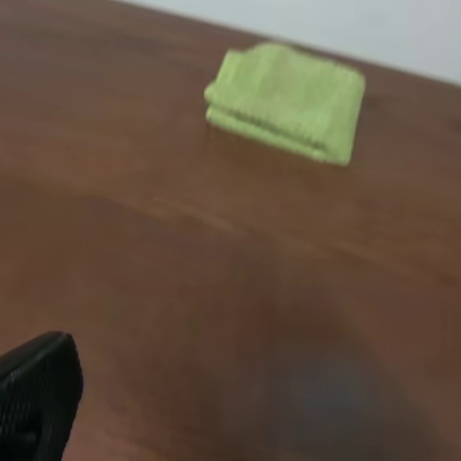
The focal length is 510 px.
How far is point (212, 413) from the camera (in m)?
0.31
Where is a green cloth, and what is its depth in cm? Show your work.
Location: (284, 94)
Endpoints: (218, 74), (356, 122)
Apparent size = √((356 − 218)² + (122 − 74)²) = 146 px
Real size ≈ 15.7 cm
Distance from the camera = focal length × real size / apparent size = 510 × 15.7 / 146 = 54.8 cm
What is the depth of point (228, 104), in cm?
49.6
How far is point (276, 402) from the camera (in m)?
0.33
